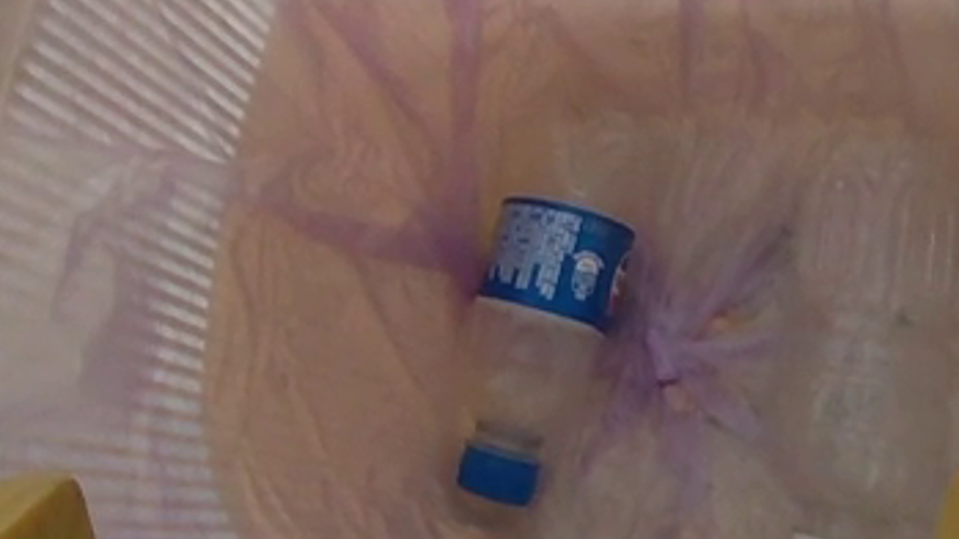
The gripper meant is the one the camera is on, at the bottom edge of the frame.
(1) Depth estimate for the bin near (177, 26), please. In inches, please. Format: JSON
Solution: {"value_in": 10.6}
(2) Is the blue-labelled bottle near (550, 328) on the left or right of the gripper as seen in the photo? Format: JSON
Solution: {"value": "right"}
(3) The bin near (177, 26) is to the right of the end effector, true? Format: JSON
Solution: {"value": false}
